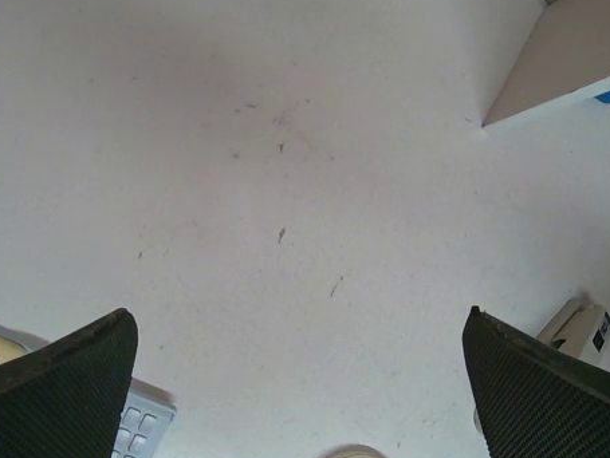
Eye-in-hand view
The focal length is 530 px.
[request] Is the spot at pixel [440, 3] farther from the camera than the spot at pixel [173, 134], or is it the other way around?
a. the spot at pixel [173, 134]
b. the spot at pixel [440, 3]
[reply] b.
[request] Distance of the spot at pixel [279, 141] from the lens?
a. 0.38 metres
b. 0.76 metres
[reply] a.
[request] Between the spot at pixel [146, 79] and the spot at pixel [555, 449], what's closest to the camera?
a. the spot at pixel [555, 449]
b. the spot at pixel [146, 79]
[reply] a.
[request] What's the depth to the spot at pixel [192, 247]?
a. 0.35 metres
b. 0.21 metres
c. 0.57 metres
d. 0.93 metres
[reply] a.
[request] Depth reading at the spot at pixel [363, 422]?
a. 0.23 metres
b. 0.38 metres
c. 0.14 metres
d. 0.64 metres
[reply] b.
[request] Report the point-to-point distance between the spot at pixel [146, 79] and the spot at pixel [173, 134].
[reply] 0.04 metres
